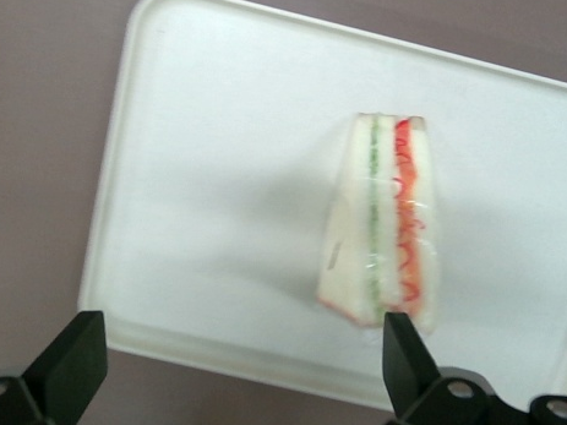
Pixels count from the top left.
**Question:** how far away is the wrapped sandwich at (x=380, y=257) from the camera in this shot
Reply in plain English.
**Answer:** I'd say 267 millimetres.

